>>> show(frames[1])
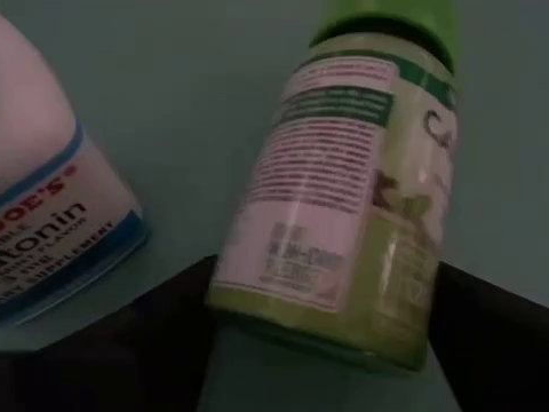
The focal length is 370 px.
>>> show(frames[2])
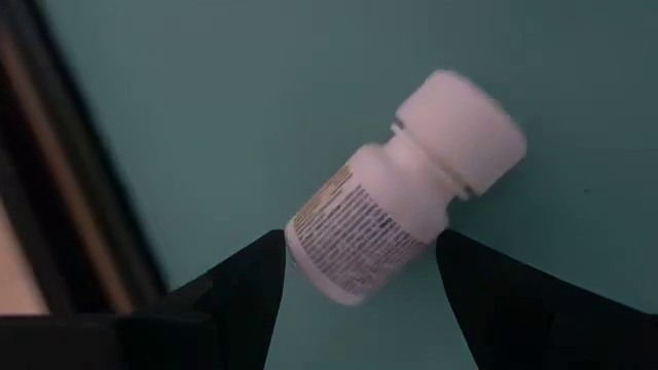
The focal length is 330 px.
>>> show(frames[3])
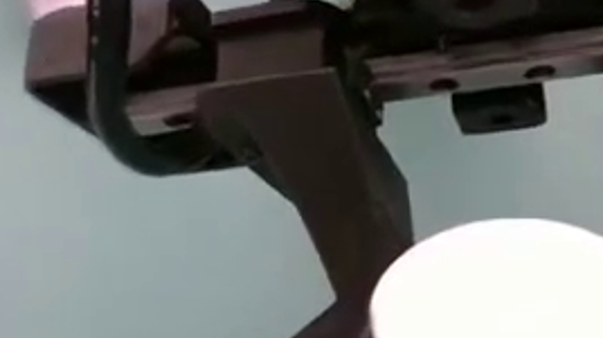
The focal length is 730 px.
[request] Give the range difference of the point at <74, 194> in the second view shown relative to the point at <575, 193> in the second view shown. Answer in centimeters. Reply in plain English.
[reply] Taking the point at <575, 193> in the second view shown as the reference, the point at <74, 194> in the second view shown is farther away by 5 cm.
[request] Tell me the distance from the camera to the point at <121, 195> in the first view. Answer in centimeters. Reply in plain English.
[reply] The depth at the point at <121, 195> in the first view is 9 cm.
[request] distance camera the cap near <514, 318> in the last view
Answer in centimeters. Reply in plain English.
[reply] The estimated depth of the cap near <514, 318> in the last view from the camera is 9 cm.
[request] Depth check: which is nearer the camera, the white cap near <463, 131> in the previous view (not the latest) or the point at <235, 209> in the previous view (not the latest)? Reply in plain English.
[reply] Measured from the camera, the closer of the white cap near <463, 131> in the previous view (not the latest) and the point at <235, 209> in the previous view (not the latest) is the white cap near <463, 131> in the previous view (not the latest).
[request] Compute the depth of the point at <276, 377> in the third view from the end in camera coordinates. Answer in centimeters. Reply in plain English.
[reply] The depth at the point at <276, 377> in the third view from the end is 10 cm.
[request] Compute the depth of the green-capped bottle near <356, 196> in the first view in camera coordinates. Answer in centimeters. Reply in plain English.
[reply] The green-capped bottle near <356, 196> in the first view has a depth from the camera of 7 cm.
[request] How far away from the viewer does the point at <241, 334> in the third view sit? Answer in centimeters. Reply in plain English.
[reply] Measured from the camera, the point at <241, 334> in the third view is 29 cm away.
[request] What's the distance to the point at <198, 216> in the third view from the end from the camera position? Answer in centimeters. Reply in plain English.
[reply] The depth at the point at <198, 216> in the third view from the end is 11 cm.
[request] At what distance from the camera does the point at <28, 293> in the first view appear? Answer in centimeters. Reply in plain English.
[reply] The point at <28, 293> in the first view is at a depth of 8 cm.
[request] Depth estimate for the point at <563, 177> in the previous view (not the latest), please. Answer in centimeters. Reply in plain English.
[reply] The point at <563, 177> in the previous view (not the latest) sits 10 cm from the camera.
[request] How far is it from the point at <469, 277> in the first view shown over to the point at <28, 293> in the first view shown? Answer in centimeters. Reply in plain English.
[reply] The segment joining the point at <469, 277> in the first view shown and the point at <28, 293> in the first view shown has a length of 10 cm.
